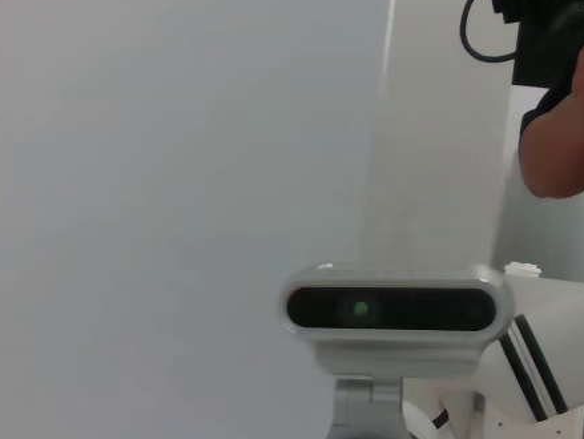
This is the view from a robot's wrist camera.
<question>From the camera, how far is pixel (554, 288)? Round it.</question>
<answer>About 1.84 meters.</answer>
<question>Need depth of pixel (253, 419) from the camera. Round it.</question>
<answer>About 0.74 meters.</answer>
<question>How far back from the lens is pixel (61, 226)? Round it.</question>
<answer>About 0.77 meters.</answer>
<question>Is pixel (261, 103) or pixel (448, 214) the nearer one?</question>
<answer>Pixel (261, 103).</answer>
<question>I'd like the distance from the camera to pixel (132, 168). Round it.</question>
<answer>About 0.77 meters.</answer>
